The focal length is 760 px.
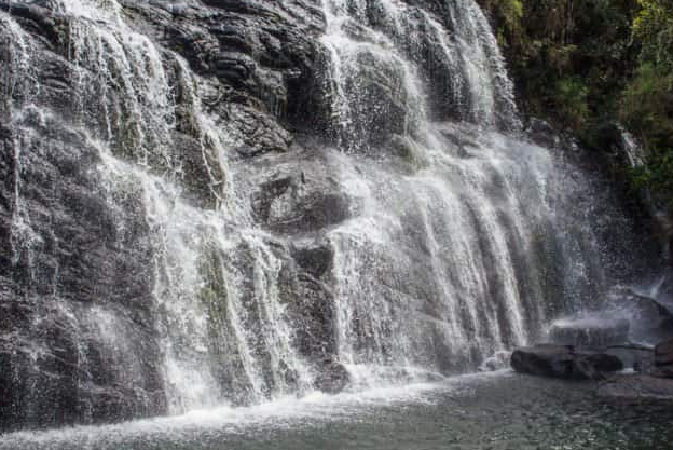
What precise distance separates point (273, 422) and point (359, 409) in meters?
1.45

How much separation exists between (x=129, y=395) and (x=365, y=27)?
12.9 m

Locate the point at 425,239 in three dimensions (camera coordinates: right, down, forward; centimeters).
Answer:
(187, 29, 1602)

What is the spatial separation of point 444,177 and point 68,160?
898cm

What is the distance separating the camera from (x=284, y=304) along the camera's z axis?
13.1 meters

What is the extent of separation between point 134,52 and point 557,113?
44.0 feet

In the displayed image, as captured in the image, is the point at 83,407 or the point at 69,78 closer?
the point at 83,407

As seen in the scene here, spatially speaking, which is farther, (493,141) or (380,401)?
(493,141)

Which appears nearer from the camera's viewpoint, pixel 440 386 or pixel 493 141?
pixel 440 386

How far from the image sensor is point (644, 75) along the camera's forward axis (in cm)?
1844

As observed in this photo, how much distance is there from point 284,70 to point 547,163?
7.45 m

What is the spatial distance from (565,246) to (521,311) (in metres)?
2.55

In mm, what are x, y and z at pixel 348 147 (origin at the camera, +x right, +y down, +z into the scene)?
(295, -1841, 17987)

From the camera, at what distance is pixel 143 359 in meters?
11.1

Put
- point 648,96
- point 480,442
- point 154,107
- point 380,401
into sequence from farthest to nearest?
point 648,96 > point 154,107 > point 380,401 > point 480,442

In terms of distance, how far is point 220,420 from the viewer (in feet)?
34.8

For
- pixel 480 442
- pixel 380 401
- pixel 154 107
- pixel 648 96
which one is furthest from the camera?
pixel 648 96

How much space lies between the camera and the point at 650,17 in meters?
17.6

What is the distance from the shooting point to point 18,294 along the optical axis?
10.4 meters

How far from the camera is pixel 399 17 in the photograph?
2102 centimetres

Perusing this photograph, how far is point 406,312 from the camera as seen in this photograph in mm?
14662

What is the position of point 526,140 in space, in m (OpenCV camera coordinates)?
(5.31, -2.35, 21.20)

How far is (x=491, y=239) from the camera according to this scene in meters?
17.1
